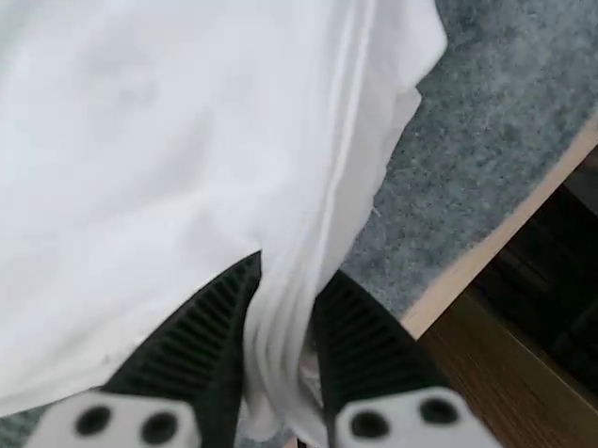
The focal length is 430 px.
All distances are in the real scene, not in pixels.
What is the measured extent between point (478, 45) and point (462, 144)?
3.3 cm

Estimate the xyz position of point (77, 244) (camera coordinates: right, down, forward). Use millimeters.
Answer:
(-74, 7, 143)

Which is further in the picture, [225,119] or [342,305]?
[225,119]

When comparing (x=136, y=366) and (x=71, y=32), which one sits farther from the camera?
(x=71, y=32)

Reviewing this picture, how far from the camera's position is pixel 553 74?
147 mm

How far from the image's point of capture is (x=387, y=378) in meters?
0.086

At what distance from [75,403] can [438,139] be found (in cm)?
13.0

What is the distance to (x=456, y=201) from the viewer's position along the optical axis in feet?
0.504

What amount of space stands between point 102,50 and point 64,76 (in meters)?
0.014

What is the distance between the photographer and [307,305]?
0.114 metres

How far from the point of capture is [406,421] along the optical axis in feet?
0.244

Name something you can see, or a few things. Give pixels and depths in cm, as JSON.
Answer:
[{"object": "white shirt", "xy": [139, 141], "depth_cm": 13.8}]

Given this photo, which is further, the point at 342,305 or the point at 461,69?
the point at 461,69

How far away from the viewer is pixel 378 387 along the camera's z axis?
85 mm

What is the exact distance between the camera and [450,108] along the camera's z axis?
147 millimetres

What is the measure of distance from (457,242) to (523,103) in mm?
53

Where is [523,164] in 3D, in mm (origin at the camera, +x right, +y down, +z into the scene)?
(80, -21, 154)

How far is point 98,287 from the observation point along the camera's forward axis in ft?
0.469
